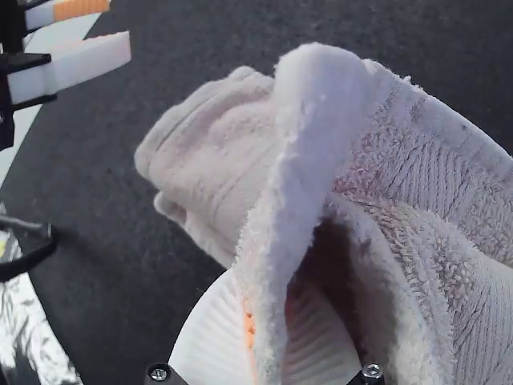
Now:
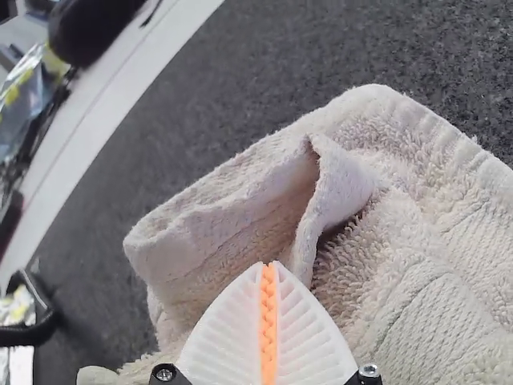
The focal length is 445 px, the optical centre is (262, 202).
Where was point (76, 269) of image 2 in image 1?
[51, 189]
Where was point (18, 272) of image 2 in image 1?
out of view
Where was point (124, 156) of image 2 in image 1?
[70, 101]
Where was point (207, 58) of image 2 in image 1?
[125, 22]
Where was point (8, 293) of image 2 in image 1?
out of view
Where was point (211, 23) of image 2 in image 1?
out of view
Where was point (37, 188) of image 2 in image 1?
out of view
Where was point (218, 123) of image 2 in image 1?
[150, 61]
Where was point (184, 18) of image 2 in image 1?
out of view
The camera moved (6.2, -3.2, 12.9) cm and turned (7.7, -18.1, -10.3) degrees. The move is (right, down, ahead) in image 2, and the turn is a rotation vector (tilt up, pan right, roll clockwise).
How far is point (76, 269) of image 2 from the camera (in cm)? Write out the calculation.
In image 1: (51, 189)
Lens distortion: too large to triangulate
Depth ≈ 29.4 cm
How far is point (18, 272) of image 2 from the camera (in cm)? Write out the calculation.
In image 1: out of view, so can't triangulate
Depth ≈ 36.7 cm
